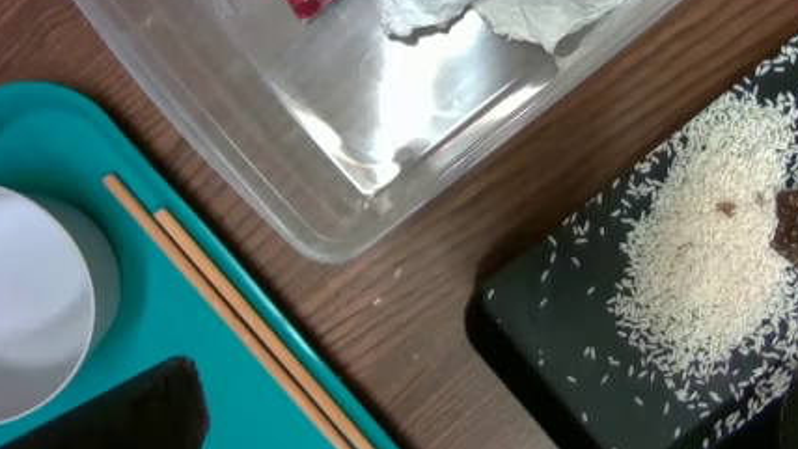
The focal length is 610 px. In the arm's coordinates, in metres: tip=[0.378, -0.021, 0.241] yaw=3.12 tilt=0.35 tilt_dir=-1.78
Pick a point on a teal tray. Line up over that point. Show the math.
Teal tray: at (34, 140)
Going straight down, the gripper lands at: (462, 196)
Offset right in the image ≈ -0.233 m
Offset up in the image ≈ 0.031 m
Image right, in the arm's axes = (cos(yaw), sin(yaw)) = (cos(3.12), sin(3.12)) = (-1.000, 0.022)
Image up, in the arm's axes = (-sin(yaw), cos(yaw)) = (-0.022, -1.000)
Move = offset right * image right + offset up * image up = -0.233 * (-1.000, 0.022) + 0.031 * (-0.022, -1.000) = (0.232, -0.036) m
Target = tip + move = (0.378, -0.021) + (0.232, -0.036) = (0.610, -0.057) m
Length of the move = sqrt(0.232^2 + (-0.036)^2) = 0.235 m
Already lined up (within 0.02 m)? 0.235 >= 0.02, so no
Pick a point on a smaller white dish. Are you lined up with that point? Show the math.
Smaller white dish: at (8, 269)
Going straight down, the gripper lands at: (462, 196)
Offset right in the image ≈ -0.246 m
Offset up in the image ≈ -0.039 m
Image right, in the arm's axes = (cos(yaw), sin(yaw)) = (cos(3.12), sin(3.12)) = (-1.000, 0.022)
Image up, in the arm's axes = (-sin(yaw), cos(yaw)) = (-0.022, -1.000)
Move = offset right * image right + offset up * image up = -0.246 * (-1.000, 0.022) + (-0.039) * (-0.022, -1.000) = (0.247, 0.034) m
Target = tip + move = (0.378, -0.021) + (0.247, 0.034) = (0.625, 0.013) m
Length of the move = sqrt(0.247^2 + 0.034^2) = 0.249 m
Lined up (within 0.02 m)? 0.249 >= 0.02, so no
